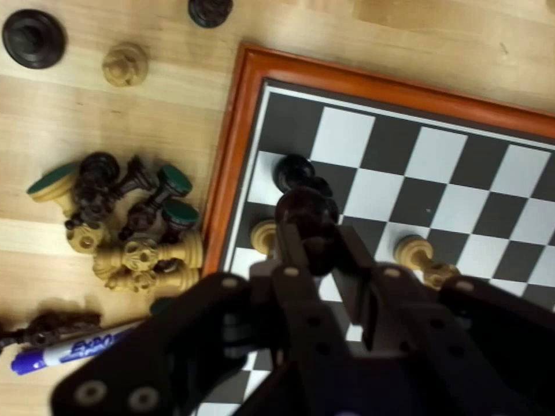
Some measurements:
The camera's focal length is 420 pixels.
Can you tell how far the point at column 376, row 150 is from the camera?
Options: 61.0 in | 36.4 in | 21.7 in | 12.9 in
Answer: 12.9 in
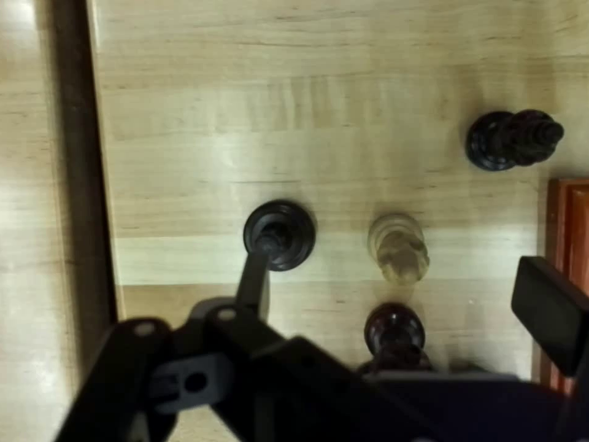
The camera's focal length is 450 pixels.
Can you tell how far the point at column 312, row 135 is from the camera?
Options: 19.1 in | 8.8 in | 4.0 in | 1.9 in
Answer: 8.8 in
